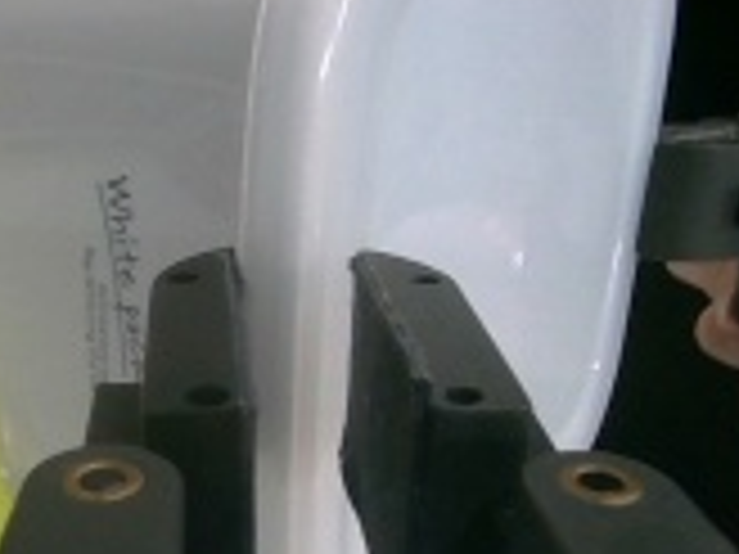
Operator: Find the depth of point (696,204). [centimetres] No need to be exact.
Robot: ~20 centimetres
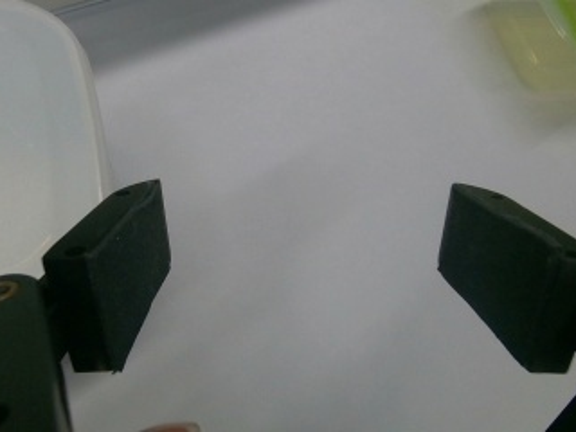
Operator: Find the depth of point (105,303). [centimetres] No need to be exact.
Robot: ~7 centimetres
